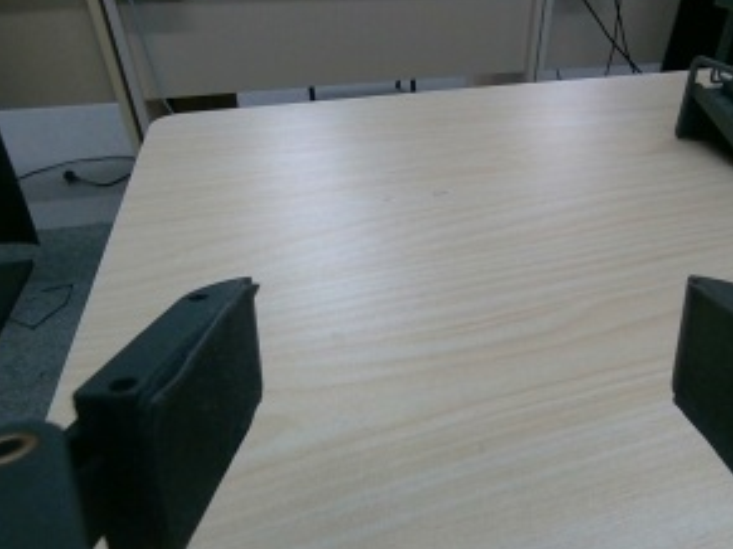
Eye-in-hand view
<question>What distance separates pixel (124, 260) from the camera?</question>
<answer>Approx. 29 cm.</answer>
<question>Pixel (379, 381) — depth?</question>
<answer>Approx. 21 cm.</answer>
<question>When you look at this photo, can you tell me which of the two, pixel (81, 346) or pixel (593, 482), is positioned farther away from the camera that took it?</question>
<answer>Pixel (81, 346).</answer>
